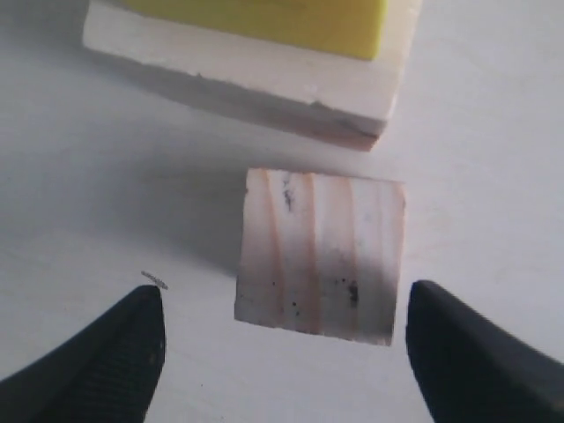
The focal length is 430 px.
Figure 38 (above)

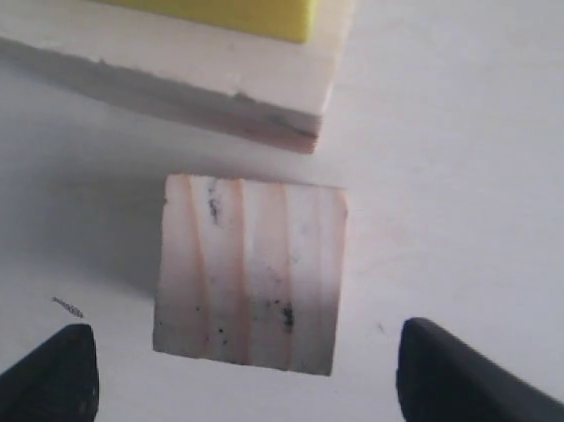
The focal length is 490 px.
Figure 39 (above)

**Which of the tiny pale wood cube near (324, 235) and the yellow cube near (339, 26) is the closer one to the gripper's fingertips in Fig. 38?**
the tiny pale wood cube

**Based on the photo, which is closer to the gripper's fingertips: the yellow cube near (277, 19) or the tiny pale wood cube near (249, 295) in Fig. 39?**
the tiny pale wood cube

